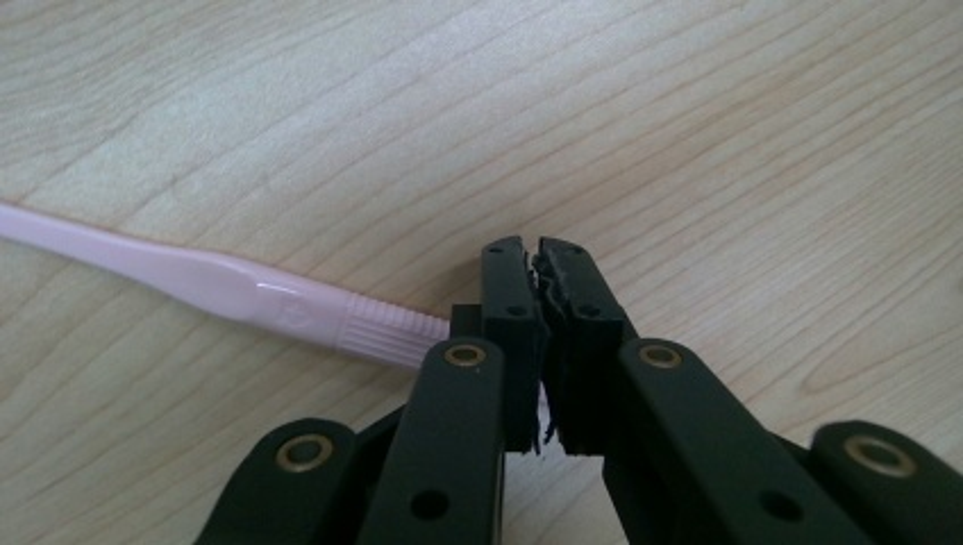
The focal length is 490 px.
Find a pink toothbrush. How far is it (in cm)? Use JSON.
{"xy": [244, 291], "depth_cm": 10.2}
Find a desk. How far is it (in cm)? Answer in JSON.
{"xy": [737, 137], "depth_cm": 12.2}
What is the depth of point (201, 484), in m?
0.105
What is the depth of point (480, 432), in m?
0.059
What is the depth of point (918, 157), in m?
0.134
